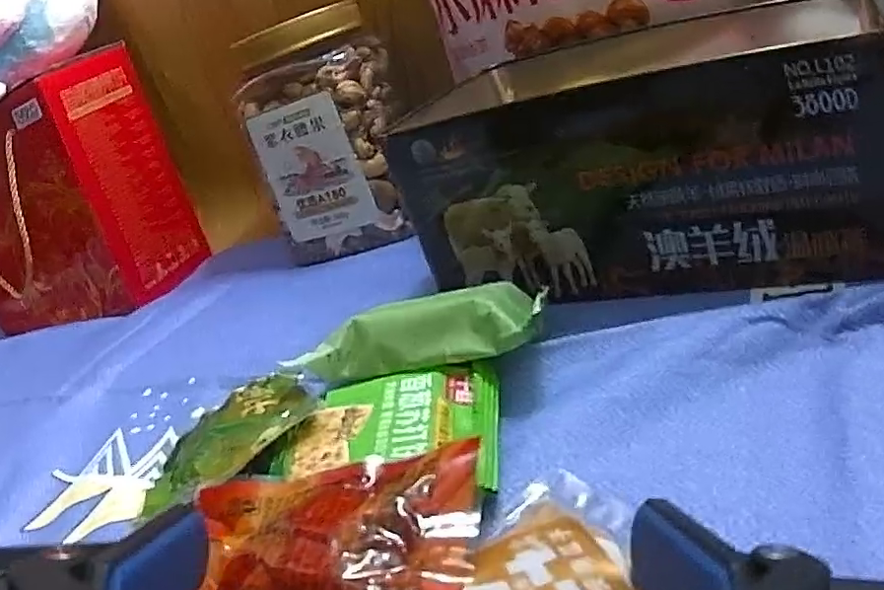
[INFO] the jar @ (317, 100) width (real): 0.097 m
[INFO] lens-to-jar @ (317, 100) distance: 0.422 m
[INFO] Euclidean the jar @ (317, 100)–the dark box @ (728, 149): 0.269 m
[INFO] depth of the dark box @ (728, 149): 0.224 m
